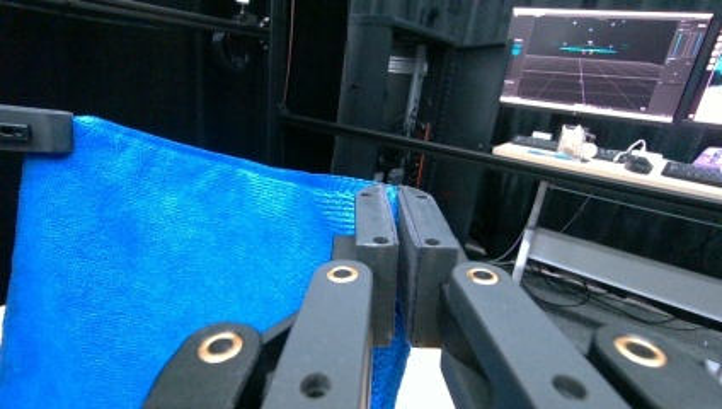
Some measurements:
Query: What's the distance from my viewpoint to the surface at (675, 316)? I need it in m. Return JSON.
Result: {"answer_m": 1.641}
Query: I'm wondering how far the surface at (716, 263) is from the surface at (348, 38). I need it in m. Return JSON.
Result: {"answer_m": 1.771}
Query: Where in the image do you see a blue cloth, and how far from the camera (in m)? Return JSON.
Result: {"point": [171, 273], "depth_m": 0.190}
